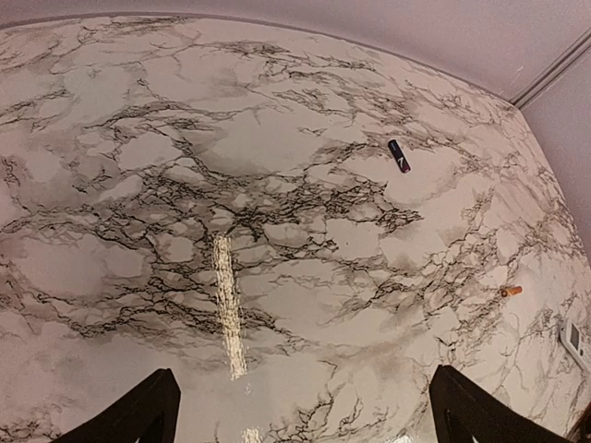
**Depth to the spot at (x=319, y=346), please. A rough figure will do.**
24 cm

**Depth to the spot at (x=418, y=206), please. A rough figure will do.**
34 cm

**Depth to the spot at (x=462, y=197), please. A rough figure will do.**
38 cm

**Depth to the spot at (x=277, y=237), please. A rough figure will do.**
26 cm

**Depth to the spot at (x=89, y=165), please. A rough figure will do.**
22 cm

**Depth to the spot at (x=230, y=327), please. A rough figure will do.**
22 cm

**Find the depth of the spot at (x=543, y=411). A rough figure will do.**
29 cm

